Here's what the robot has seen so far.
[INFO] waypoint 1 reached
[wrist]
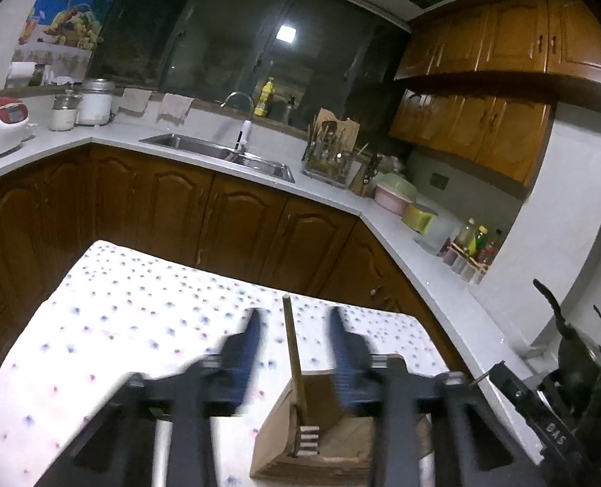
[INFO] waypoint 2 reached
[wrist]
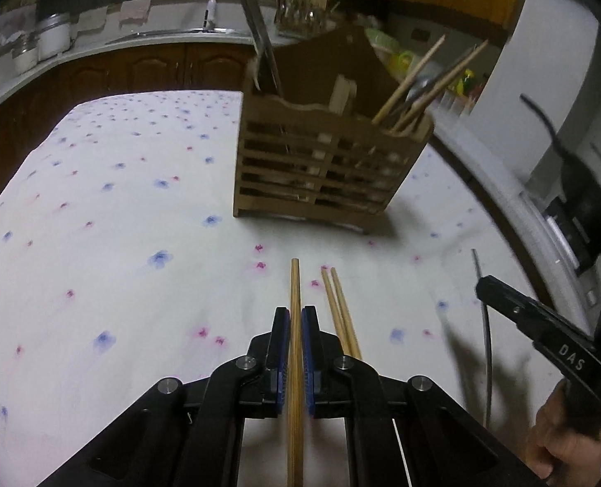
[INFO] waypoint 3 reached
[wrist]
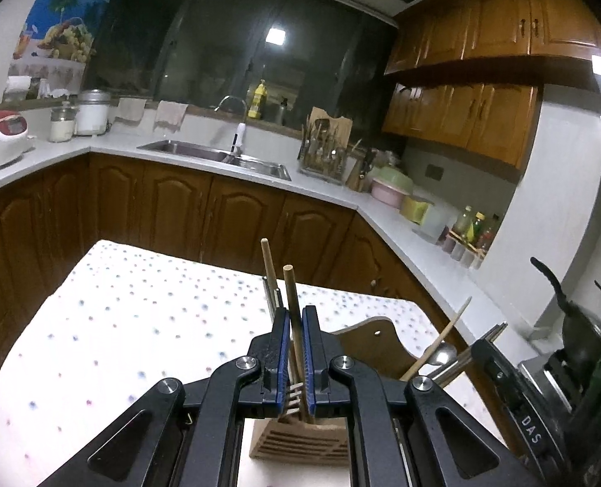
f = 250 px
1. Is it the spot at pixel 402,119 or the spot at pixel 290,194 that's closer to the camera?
spot at pixel 290,194
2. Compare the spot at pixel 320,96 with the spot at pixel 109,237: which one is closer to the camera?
spot at pixel 109,237
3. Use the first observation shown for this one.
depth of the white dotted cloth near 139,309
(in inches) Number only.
12.9
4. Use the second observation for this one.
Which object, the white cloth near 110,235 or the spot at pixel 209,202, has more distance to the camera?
spot at pixel 209,202
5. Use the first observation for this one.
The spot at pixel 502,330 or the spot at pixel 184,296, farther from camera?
spot at pixel 502,330
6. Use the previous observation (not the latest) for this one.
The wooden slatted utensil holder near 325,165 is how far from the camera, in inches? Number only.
7.7
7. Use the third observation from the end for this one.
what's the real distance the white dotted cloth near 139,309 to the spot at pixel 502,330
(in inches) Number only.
39.6
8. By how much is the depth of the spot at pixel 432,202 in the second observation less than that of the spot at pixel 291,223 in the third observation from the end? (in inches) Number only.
34.8
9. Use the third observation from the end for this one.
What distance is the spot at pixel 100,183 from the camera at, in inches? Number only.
38.2
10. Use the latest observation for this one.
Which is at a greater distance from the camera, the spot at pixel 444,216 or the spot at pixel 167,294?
spot at pixel 444,216
